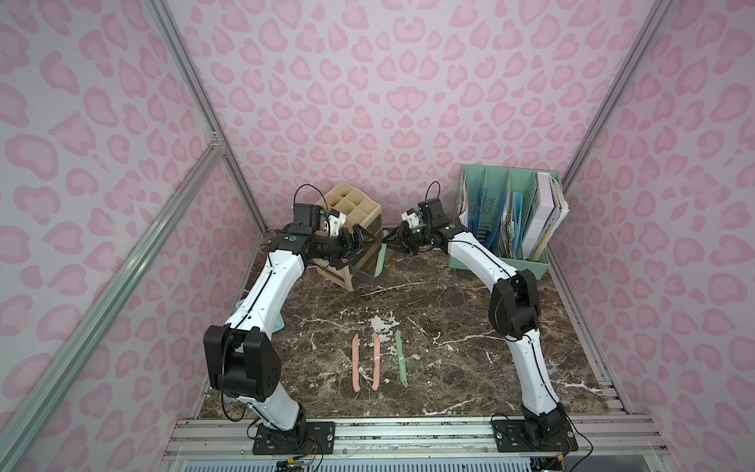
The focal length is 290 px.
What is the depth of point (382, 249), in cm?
94.0
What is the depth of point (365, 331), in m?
0.939
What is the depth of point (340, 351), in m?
0.899
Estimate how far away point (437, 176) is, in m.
1.097
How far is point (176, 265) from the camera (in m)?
0.793
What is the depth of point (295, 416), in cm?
64.8
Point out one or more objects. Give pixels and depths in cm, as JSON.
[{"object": "aluminium mounting rail", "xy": [192, 438], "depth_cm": 75.9}, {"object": "white book in rack", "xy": [551, 207], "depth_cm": 91.8}]
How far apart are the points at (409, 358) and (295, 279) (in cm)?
47.5
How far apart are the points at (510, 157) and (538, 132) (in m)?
0.111
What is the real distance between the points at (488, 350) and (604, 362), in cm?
37.3
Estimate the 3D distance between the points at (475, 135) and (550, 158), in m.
0.292
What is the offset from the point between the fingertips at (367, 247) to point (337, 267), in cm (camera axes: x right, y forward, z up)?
-7.8, -2.1, -5.4
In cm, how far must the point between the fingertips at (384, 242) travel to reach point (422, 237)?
15.0
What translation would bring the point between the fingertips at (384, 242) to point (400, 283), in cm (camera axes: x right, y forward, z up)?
5.5, 10.7, -14.2
